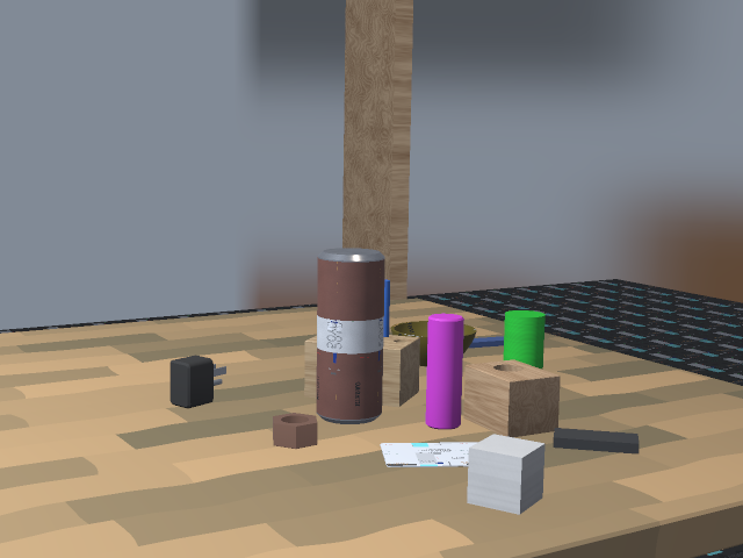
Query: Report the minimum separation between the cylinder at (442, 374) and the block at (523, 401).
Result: 1.2 cm
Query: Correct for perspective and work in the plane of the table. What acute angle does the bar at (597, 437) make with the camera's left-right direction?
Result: 12 deg
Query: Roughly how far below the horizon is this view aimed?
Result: 8 deg
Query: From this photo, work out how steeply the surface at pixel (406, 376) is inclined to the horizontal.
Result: 90 deg
